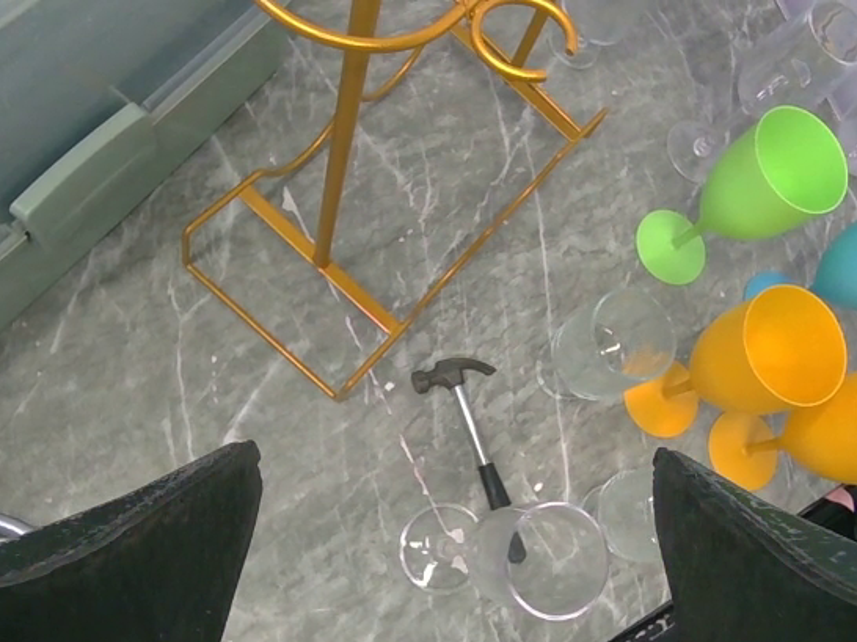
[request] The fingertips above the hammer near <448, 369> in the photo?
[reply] No.
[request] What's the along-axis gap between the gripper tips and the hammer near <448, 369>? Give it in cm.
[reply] 25.8 centimeters ahead.
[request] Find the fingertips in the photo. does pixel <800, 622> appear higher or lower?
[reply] Pixel <800, 622> is lower in the photo.
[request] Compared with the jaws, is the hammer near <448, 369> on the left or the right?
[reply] Left.
